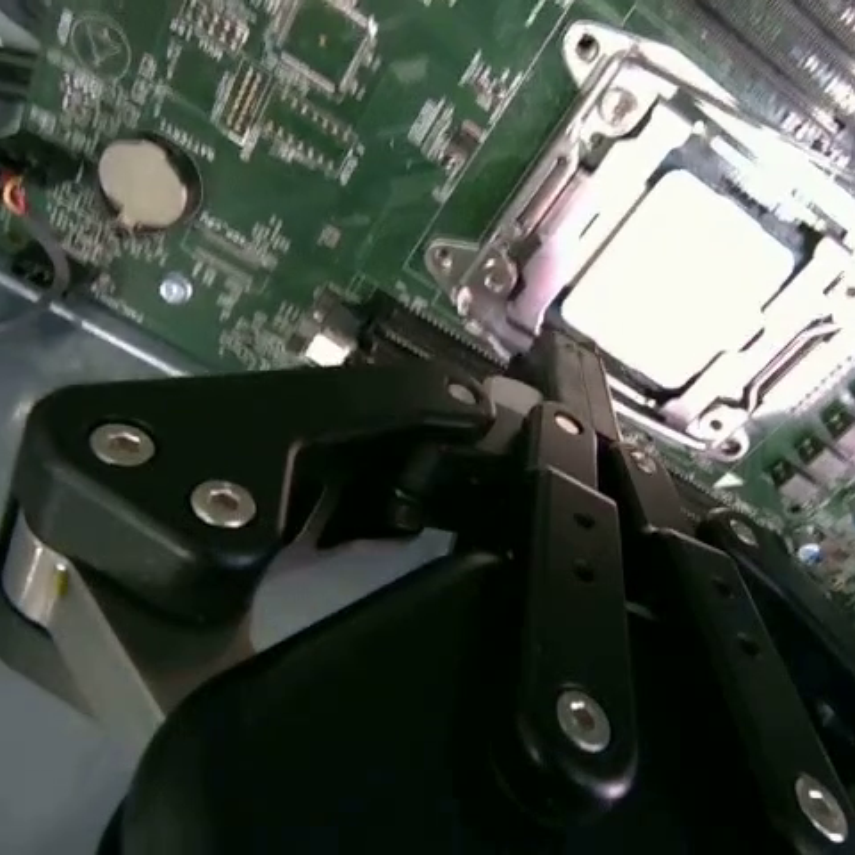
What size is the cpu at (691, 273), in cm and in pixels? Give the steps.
Real size ≈ 4.4 cm
Opposite edges: (622, 360), (742, 210)
Size in the image = √((742 - 622)² + (360 - 210)²) = 192 px
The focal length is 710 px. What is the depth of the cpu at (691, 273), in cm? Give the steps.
Distance = focal length · real size / size in the image = 710 · 4.4 / 192 = 16.3 cm
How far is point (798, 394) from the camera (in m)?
0.187
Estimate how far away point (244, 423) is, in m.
0.087
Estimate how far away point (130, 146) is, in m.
0.155
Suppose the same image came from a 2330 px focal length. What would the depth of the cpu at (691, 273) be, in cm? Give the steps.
Distance = focal length · real size / size in the image = 2330 · 4.4 / 192 = 53.4 cm
